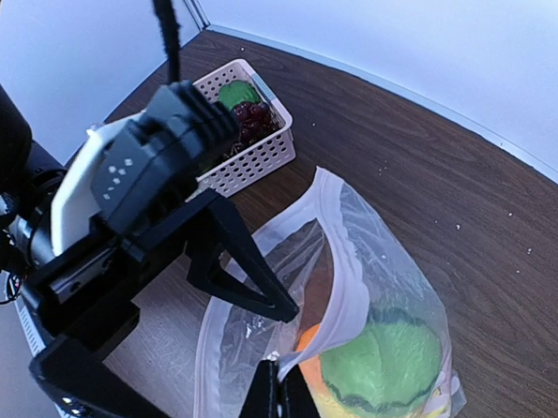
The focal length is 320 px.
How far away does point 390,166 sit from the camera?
445 millimetres

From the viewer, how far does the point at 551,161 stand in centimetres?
36.8

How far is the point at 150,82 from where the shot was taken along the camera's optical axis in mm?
723

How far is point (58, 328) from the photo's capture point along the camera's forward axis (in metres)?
0.109

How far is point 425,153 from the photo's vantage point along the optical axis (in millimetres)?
439

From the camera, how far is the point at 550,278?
0.310 meters

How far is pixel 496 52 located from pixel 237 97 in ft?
1.317

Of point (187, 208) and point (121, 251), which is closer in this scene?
point (121, 251)

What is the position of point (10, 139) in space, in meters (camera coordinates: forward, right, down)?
(0.106, -0.122, -0.031)

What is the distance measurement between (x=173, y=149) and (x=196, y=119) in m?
0.011

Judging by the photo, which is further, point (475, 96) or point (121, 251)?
point (475, 96)

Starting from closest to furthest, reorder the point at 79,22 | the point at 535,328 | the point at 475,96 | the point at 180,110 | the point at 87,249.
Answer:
the point at 180,110
the point at 87,249
the point at 535,328
the point at 475,96
the point at 79,22

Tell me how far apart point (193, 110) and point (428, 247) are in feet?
1.230

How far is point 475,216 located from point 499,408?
258mm

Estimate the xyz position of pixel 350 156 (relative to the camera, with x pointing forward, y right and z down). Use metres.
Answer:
(0.469, 0.108, -0.078)

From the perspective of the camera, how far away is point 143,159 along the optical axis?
87mm

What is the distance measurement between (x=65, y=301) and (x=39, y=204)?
6.0cm

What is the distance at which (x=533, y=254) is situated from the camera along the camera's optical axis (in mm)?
331

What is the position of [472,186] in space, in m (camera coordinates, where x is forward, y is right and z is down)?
(0.396, 0.276, -0.031)

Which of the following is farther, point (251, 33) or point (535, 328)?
point (251, 33)

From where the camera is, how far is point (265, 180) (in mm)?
489

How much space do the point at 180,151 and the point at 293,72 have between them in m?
0.561

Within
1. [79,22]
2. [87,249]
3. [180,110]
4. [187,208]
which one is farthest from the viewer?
[79,22]
